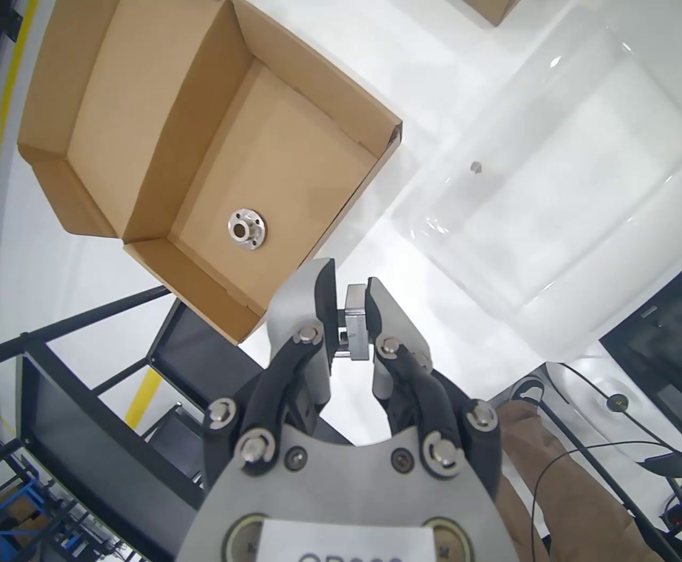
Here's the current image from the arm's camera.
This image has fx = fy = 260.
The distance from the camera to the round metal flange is 34.9 cm.
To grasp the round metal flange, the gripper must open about 5.9 cm.
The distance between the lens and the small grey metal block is 11.9 cm.
